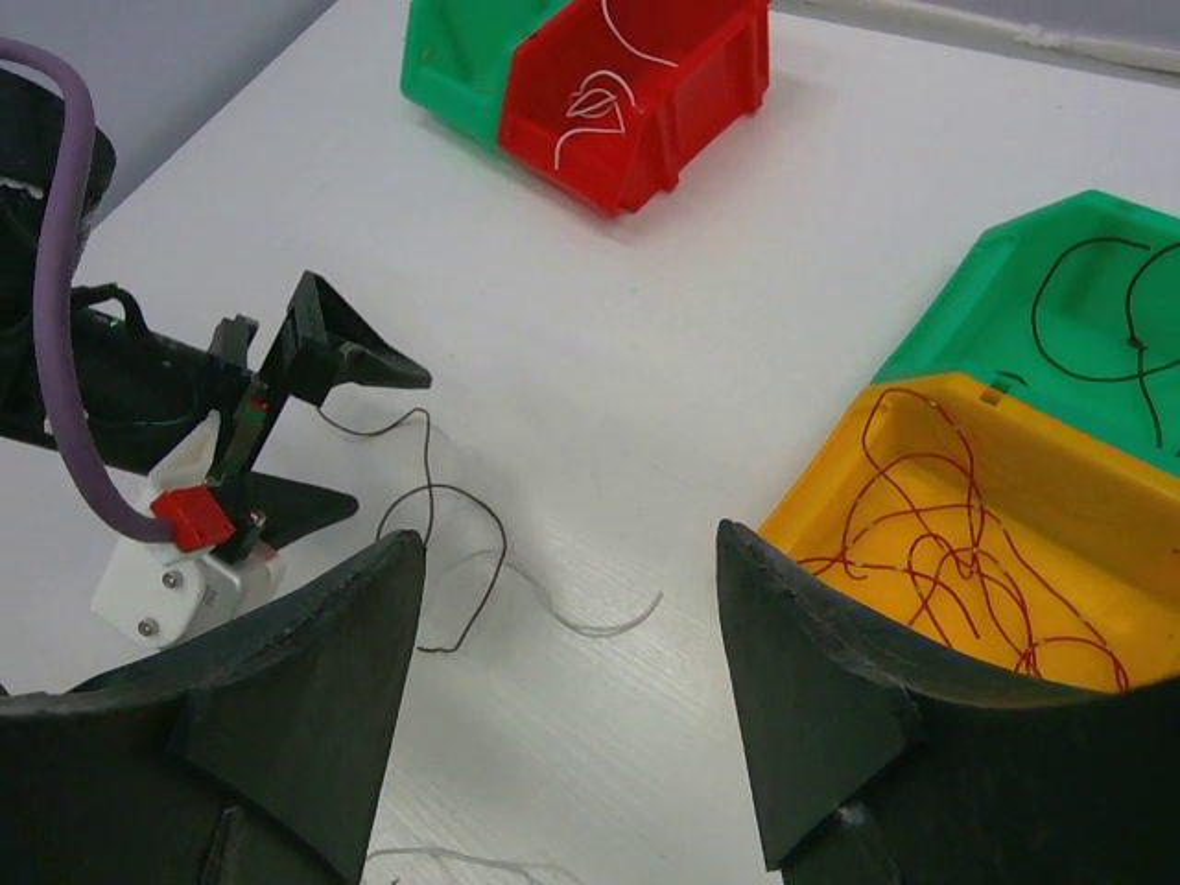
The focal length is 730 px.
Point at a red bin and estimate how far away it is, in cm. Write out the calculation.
Location: (624, 87)
Edges: (504, 107), (756, 107)
Size in pixels = 756 − 504 = 252 px
Actual size ≈ 17.7 cm
Depth = focal length × actual size / size in pixels = 730 × 17.7 / 252 = 51.3 cm
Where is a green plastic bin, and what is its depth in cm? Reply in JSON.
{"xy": [1059, 312], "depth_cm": 38.4}
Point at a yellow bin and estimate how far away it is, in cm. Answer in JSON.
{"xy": [961, 511], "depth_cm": 35.0}
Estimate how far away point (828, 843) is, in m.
0.080
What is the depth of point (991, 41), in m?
0.519
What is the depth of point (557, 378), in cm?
44.8
